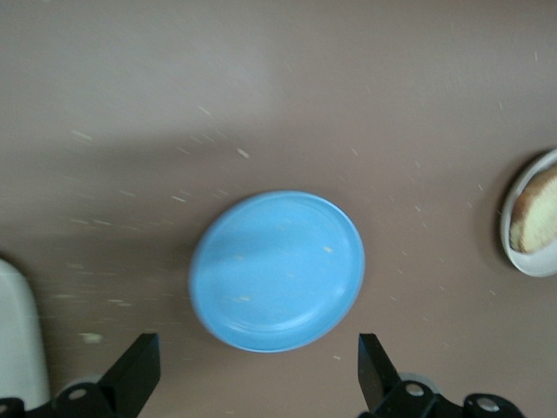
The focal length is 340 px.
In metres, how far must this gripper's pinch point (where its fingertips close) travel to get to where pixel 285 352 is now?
0.307

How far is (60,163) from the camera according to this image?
0.309 m

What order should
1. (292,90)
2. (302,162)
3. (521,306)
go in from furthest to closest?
(521,306)
(302,162)
(292,90)

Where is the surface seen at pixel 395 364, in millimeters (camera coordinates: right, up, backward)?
(174, -232, -512)

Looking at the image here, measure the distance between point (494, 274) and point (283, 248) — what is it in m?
0.358

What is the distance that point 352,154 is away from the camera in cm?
39.2

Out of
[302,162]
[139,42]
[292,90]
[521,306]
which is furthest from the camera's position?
[521,306]

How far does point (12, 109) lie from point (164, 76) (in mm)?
130

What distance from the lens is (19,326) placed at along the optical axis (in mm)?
295

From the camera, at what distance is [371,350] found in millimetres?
130

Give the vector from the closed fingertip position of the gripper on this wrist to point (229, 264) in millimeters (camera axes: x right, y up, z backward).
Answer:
(-48, 5, -214)

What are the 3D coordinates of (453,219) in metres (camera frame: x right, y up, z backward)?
(0.239, -0.009, -0.465)

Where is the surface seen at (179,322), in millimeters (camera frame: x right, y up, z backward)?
(-118, -127, -388)

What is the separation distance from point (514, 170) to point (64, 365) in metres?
0.617

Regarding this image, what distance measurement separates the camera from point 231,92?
335 mm

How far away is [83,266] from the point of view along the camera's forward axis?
34.0 cm

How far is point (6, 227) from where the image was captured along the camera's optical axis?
1.017 feet

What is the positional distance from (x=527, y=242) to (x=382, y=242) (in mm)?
216

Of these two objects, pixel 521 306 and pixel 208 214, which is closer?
pixel 208 214

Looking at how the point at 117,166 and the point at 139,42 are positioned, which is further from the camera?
the point at 117,166

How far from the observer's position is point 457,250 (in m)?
0.483

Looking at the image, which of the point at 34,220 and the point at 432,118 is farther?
the point at 432,118

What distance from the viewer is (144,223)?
0.346 metres

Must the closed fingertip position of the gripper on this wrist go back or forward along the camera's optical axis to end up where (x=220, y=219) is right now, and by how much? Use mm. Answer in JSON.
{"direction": "forward", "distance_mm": 204}

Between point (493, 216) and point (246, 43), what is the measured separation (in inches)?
16.27

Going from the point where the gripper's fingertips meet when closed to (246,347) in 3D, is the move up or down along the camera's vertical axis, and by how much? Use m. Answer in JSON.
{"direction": "down", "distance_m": 0.097}
